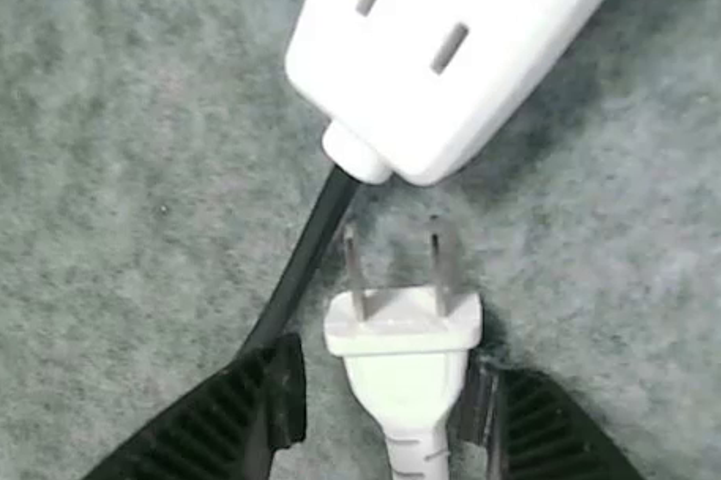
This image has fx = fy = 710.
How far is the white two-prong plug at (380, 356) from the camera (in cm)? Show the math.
Physical size: about 2.2 cm
Edge pixels: (326, 345), (464, 373)
Size in pixels = sqrt((464 - 326)^2 + (373 - 345)^2) = 141 px
Distance = focal length * physical size / size in pixels = 710 * 2.2 / 141 = 11.1 cm
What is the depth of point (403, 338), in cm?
10.9
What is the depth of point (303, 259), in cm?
11.6
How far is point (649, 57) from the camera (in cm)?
9.1
